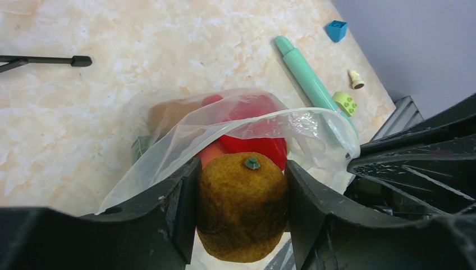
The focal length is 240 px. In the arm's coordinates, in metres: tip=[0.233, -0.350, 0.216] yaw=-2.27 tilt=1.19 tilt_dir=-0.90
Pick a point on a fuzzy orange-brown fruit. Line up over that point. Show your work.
Fuzzy orange-brown fruit: pixel (241, 205)
Where the gripper would land: (241, 166)
Gap right in the picture ≈ -0.015 m
Gap up in the picture ≈ -0.023 m
Picture right, in the arm's axes = (cos(yaw), sin(yaw)) = (cos(-2.27), sin(-2.27)) = (-0.644, -0.765)
Picture up, in the arm's axes = (-sin(yaw), cos(yaw)) = (0.765, -0.644)
Move = gap right × picture right + gap up × picture up = -0.015 × (-0.644, -0.765) + (-0.023) × (0.765, -0.644) = (-0.008, 0.026) m
New position = tip + move = (0.233, -0.350) + (-0.008, 0.026) = (0.225, -0.324) m
Distance to move = √((-0.008)² + 0.026²) = 0.027 m
Lined up already (within 0.02 m)? 0.027 ≥ 0.02, so no
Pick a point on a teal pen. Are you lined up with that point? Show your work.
Teal pen: pixel (306, 79)
Where the gripper would land: (241, 166)
Gap right in the picture ≈ 0.208 m
Gap up in the picture ≈ 0.191 m
Picture right, in the arm's axes = (cos(yaw), sin(yaw)) = (cos(-2.27), sin(-2.27)) = (-0.644, -0.765)
Picture up, in the arm's axes = (-sin(yaw), cos(yaw)) = (0.765, -0.644)
Move = gap right × picture right + gap up × picture up = 0.208 × (-0.644, -0.765) + 0.191 × (0.765, -0.644) = (0.012, -0.282) m
New position = tip + move = (0.233, -0.350) + (0.012, -0.282) = (0.245, -0.632) m
Distance to move = √(0.012² + (-0.282)²) = 0.282 m
Lined up (within 0.02 m)? 0.282 ≥ 0.02, so no
